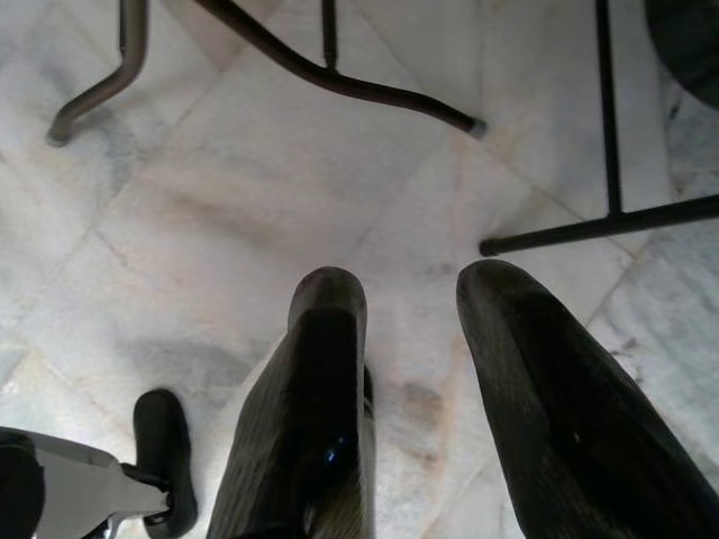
(1) Tell me how far into the scene the spot at pixel x=380, y=321 sits, measured from the camera. In millimeters, please.
Solution: approx. 621 mm
(2) distance from camera to the spot at pixel x=64, y=463? In millimeters, please.
Solution: approx. 362 mm
(3) Distance of the spot at pixel x=99, y=338 from the lens? In millimeters, please.
Solution: approx. 641 mm
(4) what depth is the spot at pixel x=669, y=408 at
In millimeters, please.
Solution: approx. 601 mm
(5) The spot at pixel x=62, y=216 is how far from the camera? In millimeters, please.
Solution: approx. 663 mm
(6) For the log: distance between the spot at pixel x=380, y=321 and the spot at pixel x=99, y=338? In millimeters, please.
Solution: approx. 399 mm
